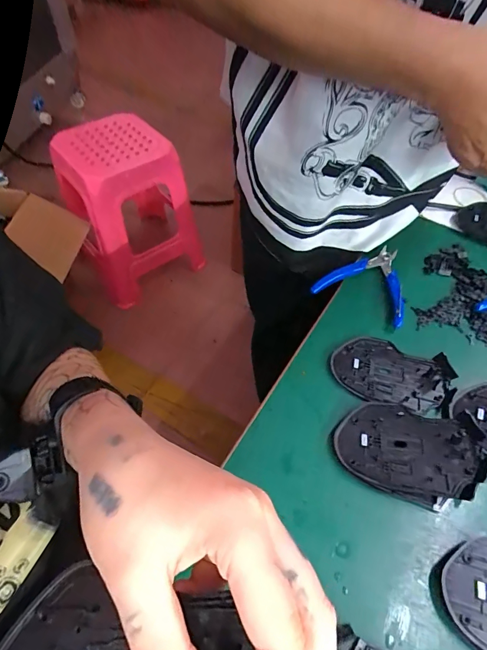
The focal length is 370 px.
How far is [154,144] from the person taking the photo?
1098 millimetres

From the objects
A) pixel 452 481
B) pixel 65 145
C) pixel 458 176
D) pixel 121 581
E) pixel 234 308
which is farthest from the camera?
pixel 234 308

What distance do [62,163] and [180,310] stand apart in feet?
2.059

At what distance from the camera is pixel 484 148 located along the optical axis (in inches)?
11.60

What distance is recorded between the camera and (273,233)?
488 mm

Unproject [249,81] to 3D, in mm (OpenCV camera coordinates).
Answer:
(7, -315, 485)

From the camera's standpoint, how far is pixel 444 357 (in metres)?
0.382

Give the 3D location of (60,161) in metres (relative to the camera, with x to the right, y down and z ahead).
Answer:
(-0.536, -0.477, 1.098)

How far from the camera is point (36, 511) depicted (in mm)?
312

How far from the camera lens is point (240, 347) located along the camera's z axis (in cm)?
144.2

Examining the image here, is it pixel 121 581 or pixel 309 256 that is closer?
pixel 121 581

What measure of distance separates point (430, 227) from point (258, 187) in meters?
0.255

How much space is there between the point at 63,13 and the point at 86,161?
59.27 inches

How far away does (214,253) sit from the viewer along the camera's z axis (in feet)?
4.731

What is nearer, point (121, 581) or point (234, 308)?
point (121, 581)

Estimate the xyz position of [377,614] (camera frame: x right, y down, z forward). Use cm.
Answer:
(9.6, 20.7, 26.8)

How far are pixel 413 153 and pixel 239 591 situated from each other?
0.442 m

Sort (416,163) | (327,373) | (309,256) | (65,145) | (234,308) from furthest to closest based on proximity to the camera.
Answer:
(234,308)
(65,145)
(309,256)
(416,163)
(327,373)

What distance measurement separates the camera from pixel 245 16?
25.0 cm

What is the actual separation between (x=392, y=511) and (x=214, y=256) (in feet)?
4.045

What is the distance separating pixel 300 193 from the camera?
41.5cm

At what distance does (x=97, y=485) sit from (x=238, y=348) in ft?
4.223

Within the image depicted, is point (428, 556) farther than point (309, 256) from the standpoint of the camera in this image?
No
